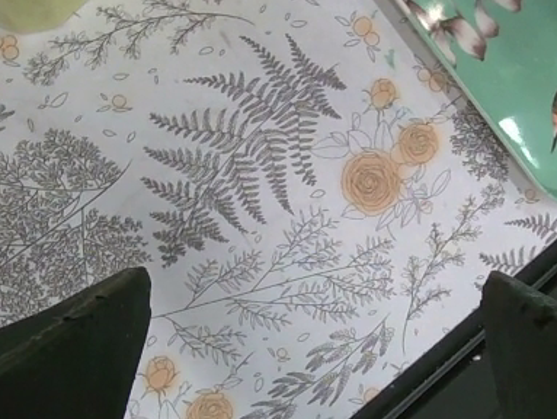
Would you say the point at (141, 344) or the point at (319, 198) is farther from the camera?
point at (319, 198)

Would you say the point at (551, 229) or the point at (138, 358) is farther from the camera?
point at (551, 229)

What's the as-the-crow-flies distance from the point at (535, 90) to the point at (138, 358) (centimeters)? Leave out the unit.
33

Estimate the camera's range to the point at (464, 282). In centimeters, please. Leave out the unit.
37

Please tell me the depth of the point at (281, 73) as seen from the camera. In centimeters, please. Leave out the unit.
35

